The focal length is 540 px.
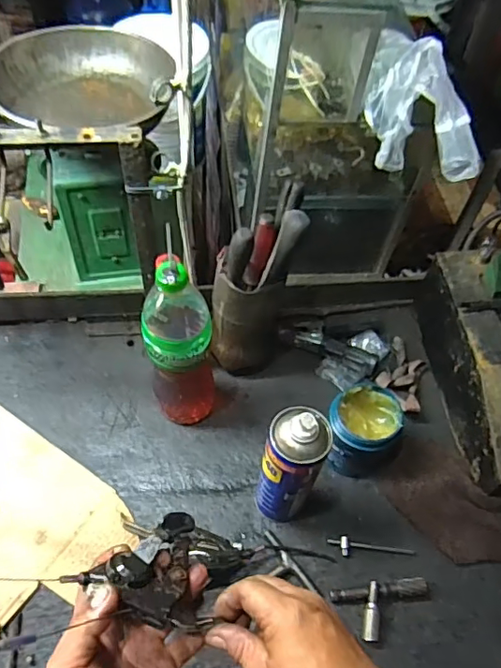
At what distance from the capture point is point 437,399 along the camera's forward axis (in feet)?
2.638

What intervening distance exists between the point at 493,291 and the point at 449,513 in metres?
0.310

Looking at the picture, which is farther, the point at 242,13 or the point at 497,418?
the point at 242,13

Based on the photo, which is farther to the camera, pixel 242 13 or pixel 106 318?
pixel 242 13

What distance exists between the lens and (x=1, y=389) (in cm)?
77.0

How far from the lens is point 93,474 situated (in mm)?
688

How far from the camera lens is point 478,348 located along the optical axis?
72.4 centimetres

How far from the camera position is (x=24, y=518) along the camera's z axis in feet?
2.110

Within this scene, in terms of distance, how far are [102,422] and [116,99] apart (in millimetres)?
475

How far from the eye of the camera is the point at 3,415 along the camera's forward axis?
2.392 ft

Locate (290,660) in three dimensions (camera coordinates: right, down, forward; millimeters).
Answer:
(28, 226, 332)

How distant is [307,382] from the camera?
2.668 feet

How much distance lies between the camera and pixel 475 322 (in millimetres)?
746

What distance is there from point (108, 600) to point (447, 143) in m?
0.549

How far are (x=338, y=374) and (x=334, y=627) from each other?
1.614 feet

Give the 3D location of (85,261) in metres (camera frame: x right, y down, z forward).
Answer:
(-0.272, -0.100, 0.923)

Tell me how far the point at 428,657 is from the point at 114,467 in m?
0.463

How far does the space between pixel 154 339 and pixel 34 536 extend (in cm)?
29.3

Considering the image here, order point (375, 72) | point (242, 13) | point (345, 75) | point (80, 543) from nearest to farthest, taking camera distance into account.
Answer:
point (80, 543), point (375, 72), point (345, 75), point (242, 13)

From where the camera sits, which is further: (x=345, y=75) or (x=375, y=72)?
(x=345, y=75)

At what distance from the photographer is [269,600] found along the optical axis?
14.28 inches

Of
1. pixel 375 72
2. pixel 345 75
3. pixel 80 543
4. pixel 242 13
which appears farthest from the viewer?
pixel 242 13

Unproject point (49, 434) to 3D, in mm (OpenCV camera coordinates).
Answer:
(-279, 149, 728)
